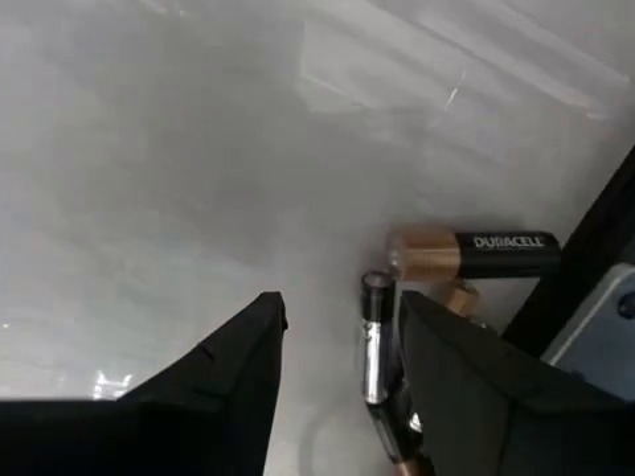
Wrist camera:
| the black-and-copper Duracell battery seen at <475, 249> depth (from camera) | 129 millimetres |
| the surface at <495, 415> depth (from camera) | 66 millimetres |
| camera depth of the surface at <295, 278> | 134 millimetres |
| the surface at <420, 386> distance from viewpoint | 96 millimetres |
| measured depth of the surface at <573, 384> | 62 millimetres |
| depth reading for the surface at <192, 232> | 123 millimetres |
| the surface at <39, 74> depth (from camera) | 101 millimetres |
